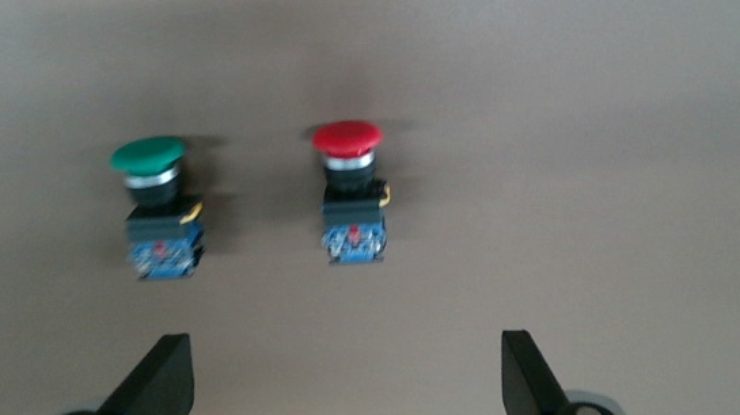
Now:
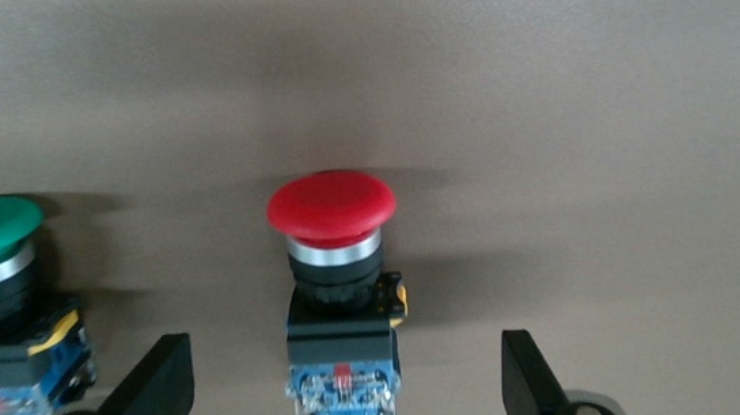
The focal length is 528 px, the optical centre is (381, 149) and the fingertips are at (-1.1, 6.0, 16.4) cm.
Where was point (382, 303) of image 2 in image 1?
[375, 194]
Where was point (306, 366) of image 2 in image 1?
[333, 228]
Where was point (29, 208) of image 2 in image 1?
[175, 144]
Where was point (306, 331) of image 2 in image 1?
[333, 207]
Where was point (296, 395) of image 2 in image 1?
[328, 246]
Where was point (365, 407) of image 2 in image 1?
[367, 252]
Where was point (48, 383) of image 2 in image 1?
[189, 239]
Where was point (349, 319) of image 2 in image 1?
[357, 200]
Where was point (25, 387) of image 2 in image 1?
[178, 241]
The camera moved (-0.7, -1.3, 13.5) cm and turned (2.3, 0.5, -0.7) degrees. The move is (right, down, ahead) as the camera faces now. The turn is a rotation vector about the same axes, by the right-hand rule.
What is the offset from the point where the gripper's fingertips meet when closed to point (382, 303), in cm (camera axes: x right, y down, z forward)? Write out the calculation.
Match in image 1: (375, 194)
Lens distortion: small
Corrected for the turn = (375, 194) rotated by (-2.3, -0.5, 0.7) degrees = (370, 215)
Disparity in y = 215 - 303 = -88 px
Pixels from centre = 215 - 149 = 66 px
Depth = (focal length * move down - pixels from centre * move ahead) / disparity = (528 * (-1.3) - 66 * 13.5) / (-88) = (-686.4 - 891) / (-88) = -1577.4 / (-88) = 17.9 cm
Right of the camera = (x - centre x) * depth / focal length = (382 - 381) * 17.9 / 528 = 0.0 cm
Down from the camera = (y - centre y) * depth / focal length = (303 - 149) * 17.9 / 528 = 5.2 cm
From the fingertips = (right, down, depth) - fingertips = (0.0, 5.2, 17.9) - (-1.1, 6.0, 16.4) = (1.1, -0.8, 1.5) cm
Between the fingers? no
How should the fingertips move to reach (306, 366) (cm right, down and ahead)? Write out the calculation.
Match in image 1: (333, 228)
Lens distortion: small
Corrected for the turn = (333, 228) rotated by (-2.3, -0.5, 0.7) degrees = (327, 249)
Disparity in y = 249 - 366 = -117 px
Pixels from centre = 249 - 149 = 100 px
Depth = (focal length * move down - pixels from centre * move ahead) / disparity = (528 * (-1.3) - 100 * 13.5) / (-117) = (-686.4 - 1350) / (-117) = -2036.4 / (-117) = 17.4 cm
Right of the camera = (x - centre x) * depth / focal length = (306 - 381) * 17.4 / 528 = -2.5 cm
Down from the camera = (y - centre y) * depth / focal length = (366 - 149) * 17.4 / 528 = 7.2 cm
From the fingertips = (right, down, depth) - fingertips = (-2.5, 7.2, 17.4) - (-1.1, 6.0, 16.4) = (-1.4, 1.2, 1.0) cm
Between the fingers? maybe
